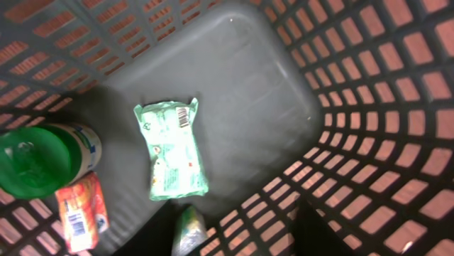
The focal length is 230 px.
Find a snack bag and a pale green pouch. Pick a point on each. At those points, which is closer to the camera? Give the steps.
Snack bag: pixel (82, 210), depth ≈ 24.4 cm
Pale green pouch: pixel (164, 117), depth ≈ 27.7 cm
Depths: 24.4 < 27.7
Closer: snack bag
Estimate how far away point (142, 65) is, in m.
0.287
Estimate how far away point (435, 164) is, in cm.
18.5
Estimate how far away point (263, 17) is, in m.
0.298
